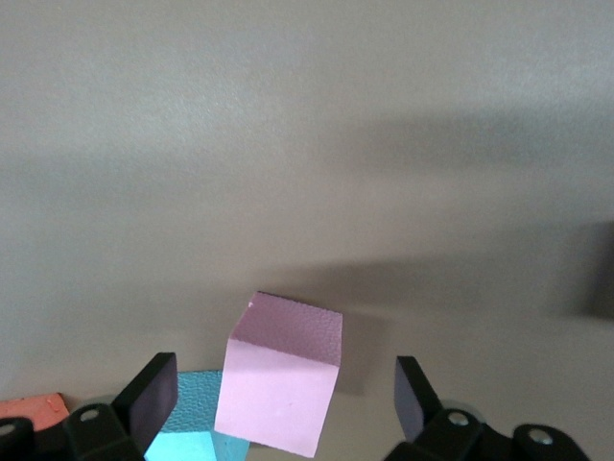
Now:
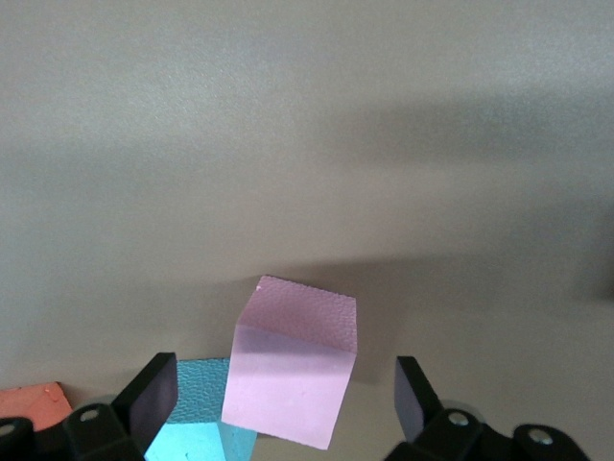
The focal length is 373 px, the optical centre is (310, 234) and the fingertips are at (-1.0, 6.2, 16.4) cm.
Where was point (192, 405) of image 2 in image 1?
[187, 415]
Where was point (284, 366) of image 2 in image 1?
[272, 378]
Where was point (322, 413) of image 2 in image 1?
[308, 423]
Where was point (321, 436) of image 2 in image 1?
[308, 445]
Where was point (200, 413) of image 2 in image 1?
[195, 422]
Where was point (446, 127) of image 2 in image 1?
[446, 139]
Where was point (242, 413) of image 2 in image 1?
[233, 423]
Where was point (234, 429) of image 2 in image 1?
[227, 438]
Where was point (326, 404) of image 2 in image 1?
[312, 415]
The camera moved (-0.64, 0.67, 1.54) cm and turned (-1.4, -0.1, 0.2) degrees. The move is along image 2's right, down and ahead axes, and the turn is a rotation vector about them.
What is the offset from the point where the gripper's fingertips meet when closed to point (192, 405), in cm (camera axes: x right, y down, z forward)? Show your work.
In image 1: (187, 415)
Lens distortion: small
Corrected for the turn = (187, 415) rotated by (1.4, 0.1, -0.2) degrees = (190, 404)
Parallax in x = 190 − 192 = -2 px, too small to triangulate
Depth by eye ≈ 21.4 cm
Right of the camera = (x − centre x) × depth / focal length = (192 − 310) × 21.4 / 373 = -6.8 cm
Down from the camera = (y − centre y) × depth / focal length = (405 − 234) × 21.4 / 373 = 9.8 cm
From the fingertips = (right, down, depth) − fingertips = (-6.8, 9.8, 21.4) − (-1.0, 6.2, 16.4) = (-5.8, 3.6, 5.0) cm
Would the fingertips close on that exact spot? no
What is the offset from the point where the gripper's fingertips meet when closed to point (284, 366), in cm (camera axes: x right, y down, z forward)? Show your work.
In image 1: (272, 378)
Lens distortion: small, but the point shifts too little to triangulate reliably
Depth by eye ≈ 18.2 cm
Right of the camera = (x − centre x) × depth / focal length = (284 − 310) × 18.2 / 373 = -1.3 cm
Down from the camera = (y − centre y) × depth / focal length = (366 − 234) × 18.2 / 373 = 6.4 cm
From the fingertips = (right, down, depth) − fingertips = (-1.3, 6.4, 18.2) − (-1.0, 6.2, 16.4) = (-0.3, 0.2, 1.8) cm
Would the fingertips close on that exact spot? no
